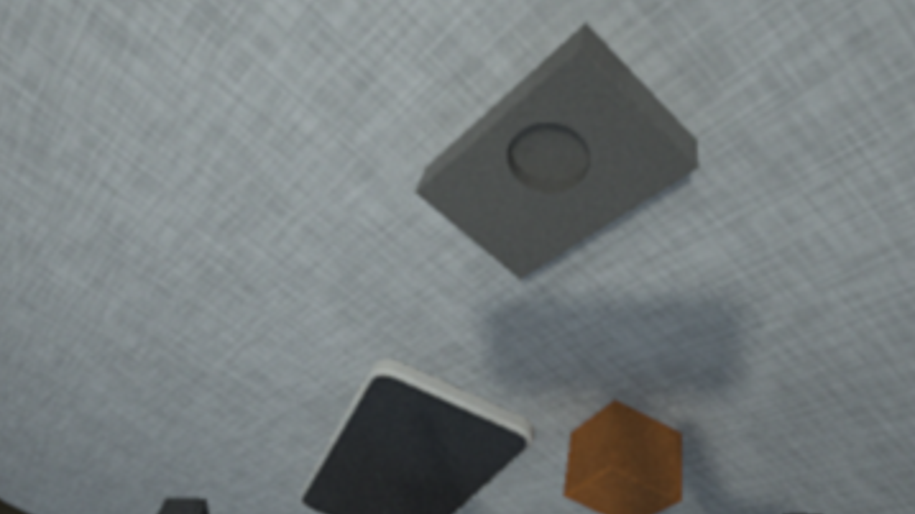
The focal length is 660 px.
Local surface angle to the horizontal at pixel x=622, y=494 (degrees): 0
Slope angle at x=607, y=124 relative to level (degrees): 0
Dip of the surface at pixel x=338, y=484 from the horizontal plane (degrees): 0
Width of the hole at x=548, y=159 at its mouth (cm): 2.2
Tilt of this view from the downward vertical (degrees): 44
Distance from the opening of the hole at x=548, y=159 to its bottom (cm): 0.6
